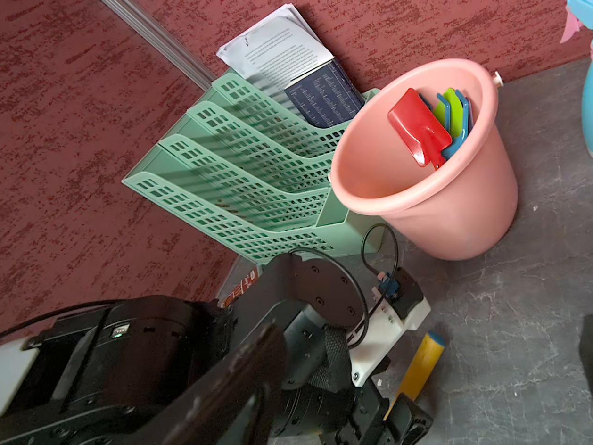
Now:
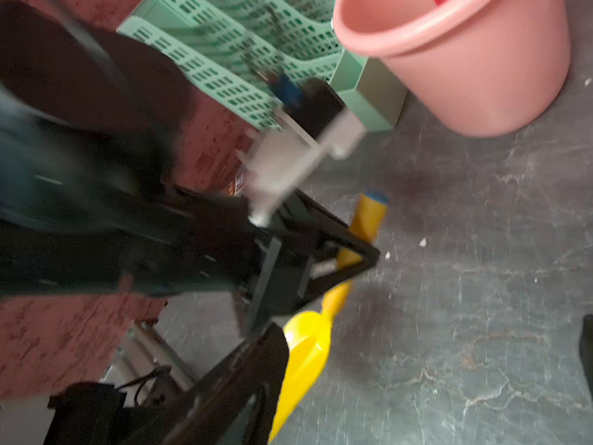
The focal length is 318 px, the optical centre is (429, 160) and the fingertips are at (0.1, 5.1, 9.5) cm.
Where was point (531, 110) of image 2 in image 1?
[495, 235]
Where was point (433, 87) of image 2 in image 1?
[418, 229]
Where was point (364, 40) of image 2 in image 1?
[363, 203]
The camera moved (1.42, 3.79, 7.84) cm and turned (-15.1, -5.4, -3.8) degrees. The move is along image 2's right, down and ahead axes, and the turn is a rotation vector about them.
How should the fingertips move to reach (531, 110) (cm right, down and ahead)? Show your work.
Match in image 1: (495, 235)
Lens distortion: small, but non-square pixels can throw off triangulation
Estimated depth ≈ 32.3 cm
Right of the camera ≈ 10.5 cm
Down from the camera ≈ -4.8 cm
From the fingertips = (right, down, depth) - fingertips = (10.5, -4.8, 32.3) - (0.1, 5.1, 9.5) = (10.4, -9.9, 22.8) cm
Between the fingers? no
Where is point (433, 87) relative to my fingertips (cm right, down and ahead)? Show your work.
Match in image 1: (418, 229)
Lens distortion: small, but non-square pixels can throw off triangulation
Estimated depth ≈ 29.2 cm
Right of the camera ≈ 0.4 cm
Down from the camera ≈ -6.3 cm
From the fingertips = (right, down, depth) - fingertips = (0.4, -6.3, 29.2) - (0.1, 5.1, 9.5) = (0.3, -11.4, 19.7) cm
Between the fingers? no
